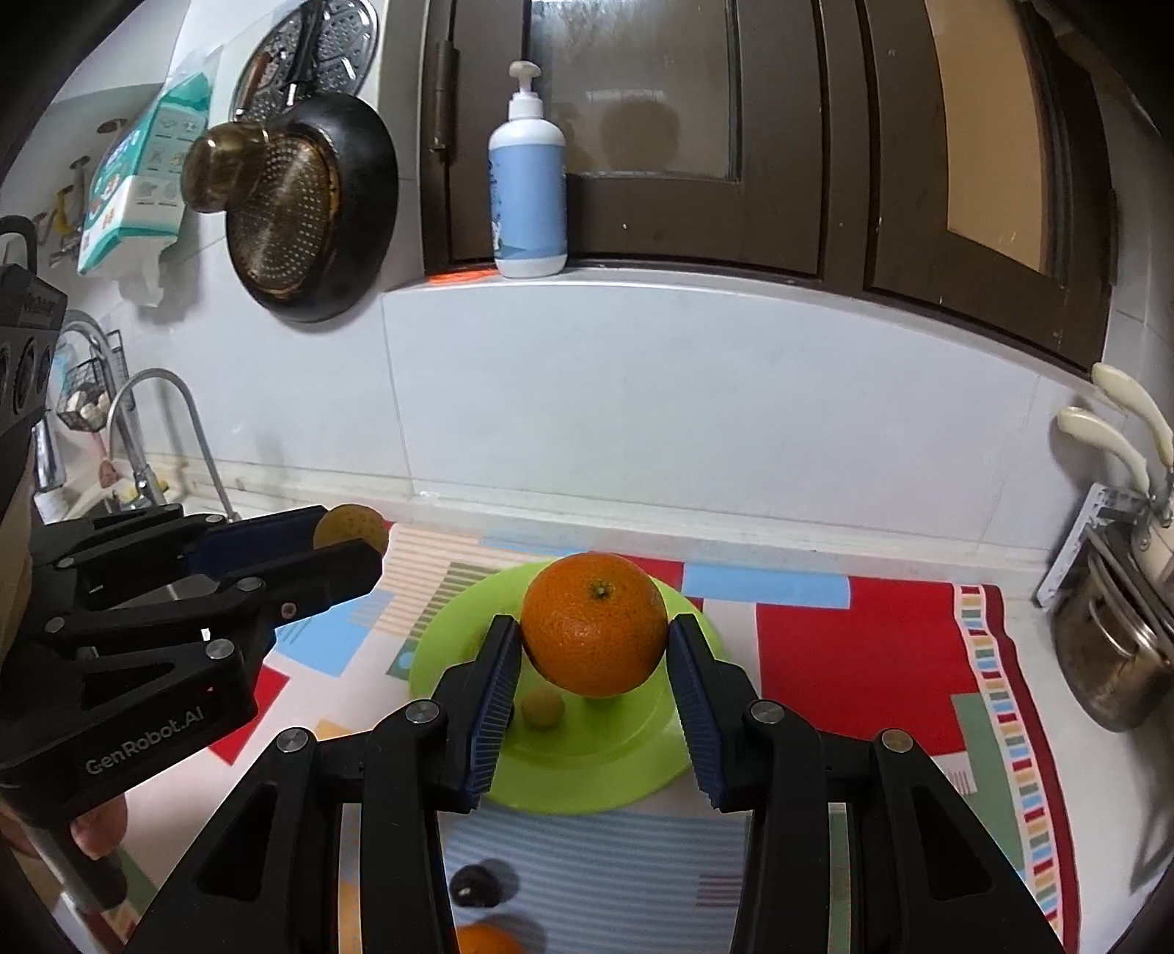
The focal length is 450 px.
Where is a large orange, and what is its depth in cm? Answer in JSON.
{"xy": [593, 610], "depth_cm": 11.0}
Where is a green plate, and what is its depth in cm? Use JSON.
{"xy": [617, 750], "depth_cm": 24.9}
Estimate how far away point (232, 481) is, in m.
0.484
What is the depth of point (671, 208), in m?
0.311
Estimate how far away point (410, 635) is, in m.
0.333
